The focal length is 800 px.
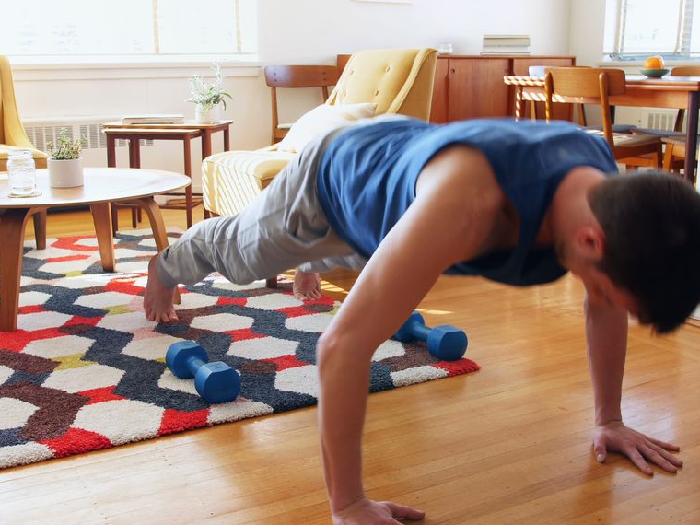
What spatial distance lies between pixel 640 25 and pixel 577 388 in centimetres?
450

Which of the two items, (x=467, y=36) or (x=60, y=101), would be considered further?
(x=467, y=36)

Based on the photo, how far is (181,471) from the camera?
60.8 inches

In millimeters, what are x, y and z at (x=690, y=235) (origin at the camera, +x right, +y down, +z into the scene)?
(401, -32, 965)

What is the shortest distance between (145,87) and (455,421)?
343cm

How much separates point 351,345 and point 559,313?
169cm

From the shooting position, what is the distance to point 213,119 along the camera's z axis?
3.97 m

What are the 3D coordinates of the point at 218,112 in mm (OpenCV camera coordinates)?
(-664, -757, 4009)

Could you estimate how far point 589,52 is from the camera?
6.00 m

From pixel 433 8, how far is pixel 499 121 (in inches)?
178

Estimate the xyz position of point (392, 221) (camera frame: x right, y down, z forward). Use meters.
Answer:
(0.07, -0.06, 1.25)

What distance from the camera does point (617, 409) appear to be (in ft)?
5.43

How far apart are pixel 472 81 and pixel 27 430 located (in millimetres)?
4272

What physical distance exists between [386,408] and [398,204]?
762 mm

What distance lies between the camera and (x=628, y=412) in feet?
6.09

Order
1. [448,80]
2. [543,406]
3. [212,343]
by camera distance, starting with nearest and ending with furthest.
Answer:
[543,406] → [212,343] → [448,80]

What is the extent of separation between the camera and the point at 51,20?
4.44 metres

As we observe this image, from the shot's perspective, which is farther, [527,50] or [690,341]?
[527,50]

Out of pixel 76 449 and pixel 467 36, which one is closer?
pixel 76 449

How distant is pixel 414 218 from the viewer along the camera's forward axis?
105cm

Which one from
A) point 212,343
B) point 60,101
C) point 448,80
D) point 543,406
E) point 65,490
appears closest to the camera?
point 65,490

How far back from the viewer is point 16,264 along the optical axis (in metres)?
2.36

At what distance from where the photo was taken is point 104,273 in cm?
303
